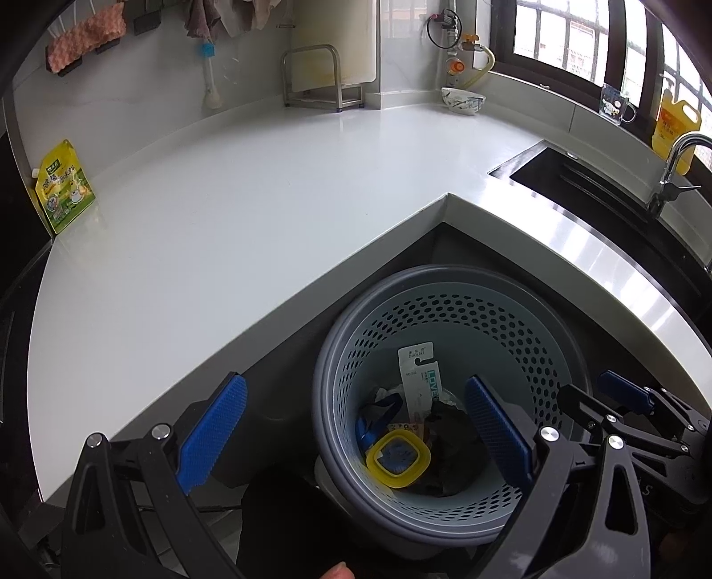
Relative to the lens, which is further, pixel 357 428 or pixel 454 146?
pixel 454 146

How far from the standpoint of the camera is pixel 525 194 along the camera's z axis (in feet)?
0.860

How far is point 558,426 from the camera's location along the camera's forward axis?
0.658 ft

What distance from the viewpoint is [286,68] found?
49.8 cm

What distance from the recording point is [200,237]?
213mm

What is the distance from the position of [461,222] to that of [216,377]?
26.2 cm

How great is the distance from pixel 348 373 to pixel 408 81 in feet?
2.241

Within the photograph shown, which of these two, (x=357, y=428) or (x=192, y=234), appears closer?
(x=192, y=234)

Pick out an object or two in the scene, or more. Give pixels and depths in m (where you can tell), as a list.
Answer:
- yellow-green pouch [65,187]
- metal rack [321,76]: 0.456 m
- dark sink [592,187]
- yellow-rimmed lid [398,459]: 0.306 m
- tap [669,165]
- grey perforated trash basket [548,356]: 0.243 m

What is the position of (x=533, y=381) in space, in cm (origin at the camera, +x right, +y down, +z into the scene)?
(21.3, 10.0, 26.8)

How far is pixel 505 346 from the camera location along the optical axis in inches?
12.02

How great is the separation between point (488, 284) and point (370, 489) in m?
0.230

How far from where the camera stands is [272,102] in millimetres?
556

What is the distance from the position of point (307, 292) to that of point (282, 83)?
68.8 cm

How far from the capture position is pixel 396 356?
359 millimetres

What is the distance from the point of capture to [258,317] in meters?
0.159

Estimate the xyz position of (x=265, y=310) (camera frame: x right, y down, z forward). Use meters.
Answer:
(-0.056, 0.007, 0.162)

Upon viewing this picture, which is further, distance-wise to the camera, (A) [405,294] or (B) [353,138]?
(B) [353,138]
